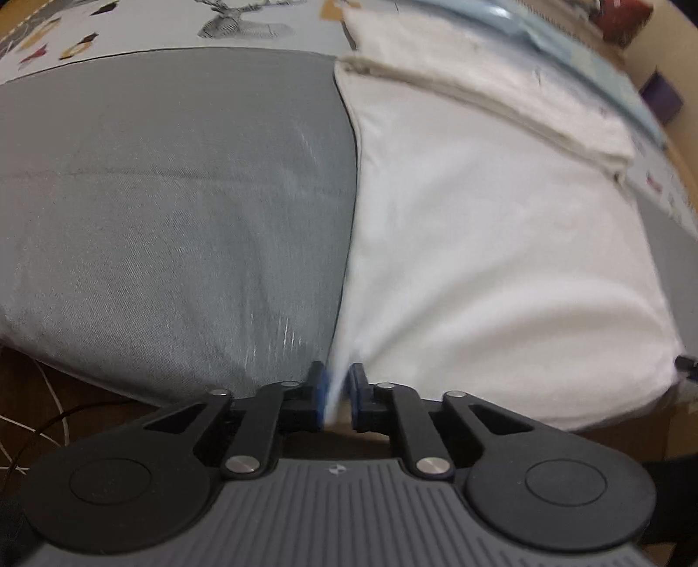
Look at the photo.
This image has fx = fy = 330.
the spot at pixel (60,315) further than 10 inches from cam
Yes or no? No.
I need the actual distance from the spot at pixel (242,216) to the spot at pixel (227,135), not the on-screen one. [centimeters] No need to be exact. 8 centimeters.
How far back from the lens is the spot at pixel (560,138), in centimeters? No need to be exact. 32 centimeters.
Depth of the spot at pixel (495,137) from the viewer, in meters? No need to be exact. 0.29 meters.
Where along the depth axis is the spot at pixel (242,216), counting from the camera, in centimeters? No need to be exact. 20 centimeters.
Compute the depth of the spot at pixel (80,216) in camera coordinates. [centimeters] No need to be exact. 18 centimeters.
